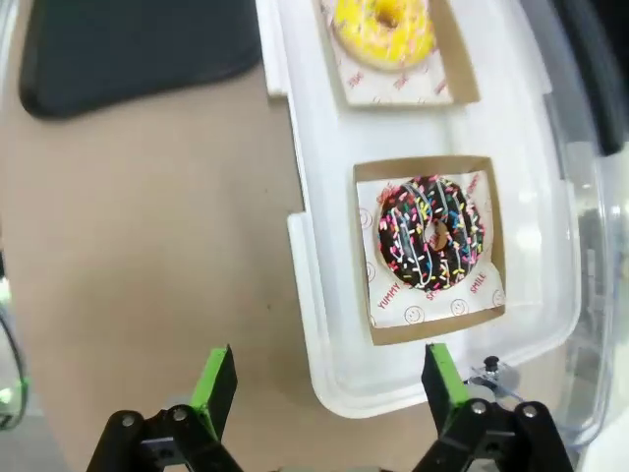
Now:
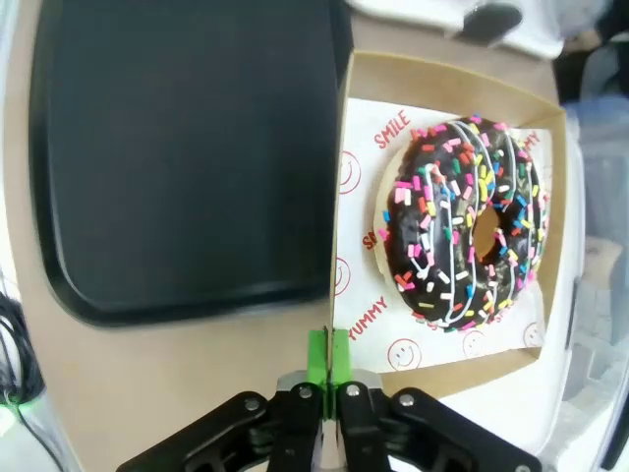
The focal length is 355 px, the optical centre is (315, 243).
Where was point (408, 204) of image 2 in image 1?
moved
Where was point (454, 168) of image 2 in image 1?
moved
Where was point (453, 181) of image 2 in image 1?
moved
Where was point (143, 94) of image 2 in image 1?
out of view
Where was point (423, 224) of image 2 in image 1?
moved
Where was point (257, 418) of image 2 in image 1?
on the gripper
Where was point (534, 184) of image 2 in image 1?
moved
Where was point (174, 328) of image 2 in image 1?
[105, 120]
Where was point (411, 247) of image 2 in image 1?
moved
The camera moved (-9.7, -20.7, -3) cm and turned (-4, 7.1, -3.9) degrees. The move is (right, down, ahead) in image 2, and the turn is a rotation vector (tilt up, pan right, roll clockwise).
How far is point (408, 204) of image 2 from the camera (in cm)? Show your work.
Same point in image 1: it moved, so can't triangulate
Estimated depth ≈ 11.2 cm
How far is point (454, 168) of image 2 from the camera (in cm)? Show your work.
Same point in image 1: it moved, so can't triangulate
Estimated depth ≈ 11.2 cm
